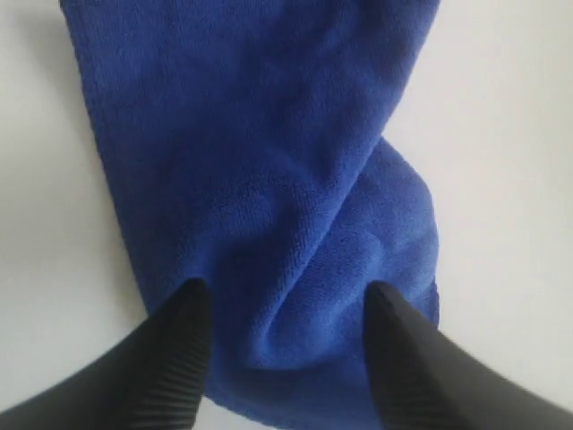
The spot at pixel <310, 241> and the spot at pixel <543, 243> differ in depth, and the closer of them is the spot at pixel <310, 241>.
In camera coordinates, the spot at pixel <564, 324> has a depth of 24.1 cm.
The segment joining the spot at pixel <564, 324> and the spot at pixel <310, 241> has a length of 17.8 cm.
